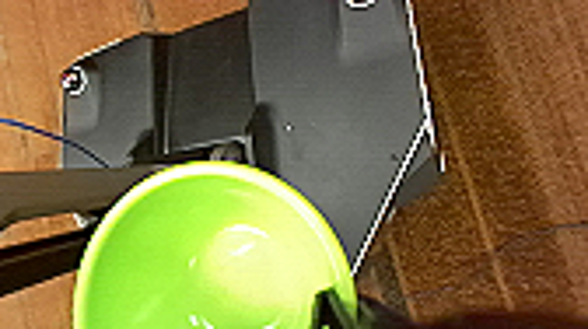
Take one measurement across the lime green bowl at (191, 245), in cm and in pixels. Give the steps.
Real span ≈ 11.7 cm
Endpoints: (89, 245), (341, 245)
Span in pixels = 341 − 89 = 252 px
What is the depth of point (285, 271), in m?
0.172
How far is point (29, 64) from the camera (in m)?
1.051
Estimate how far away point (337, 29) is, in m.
0.441
